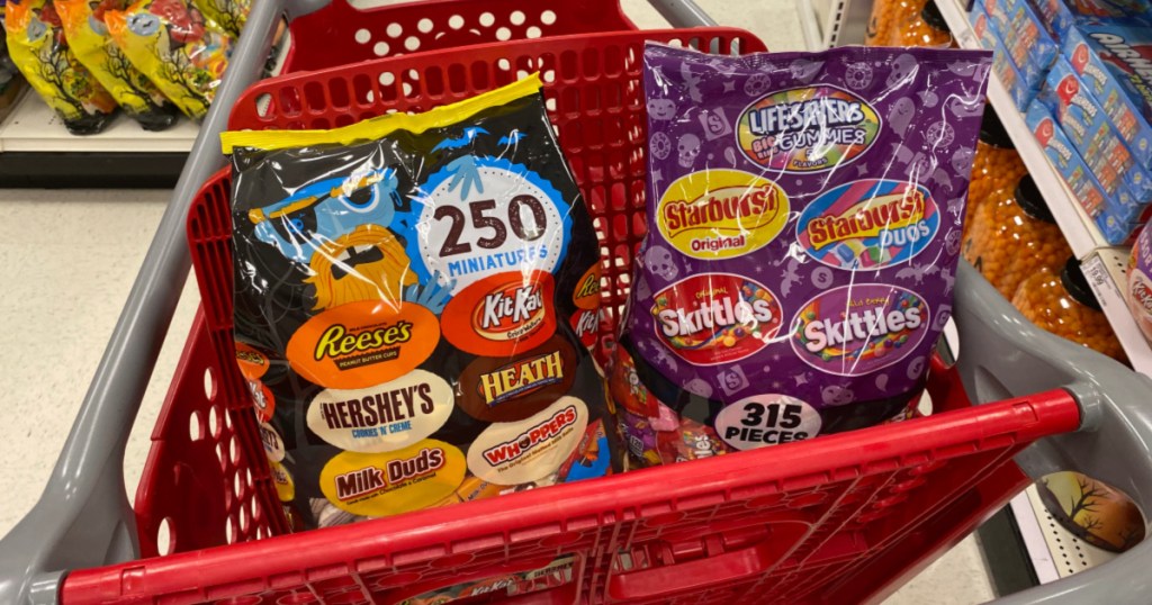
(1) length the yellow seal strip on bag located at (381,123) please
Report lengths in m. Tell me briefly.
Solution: Best guess, 0.295 m.
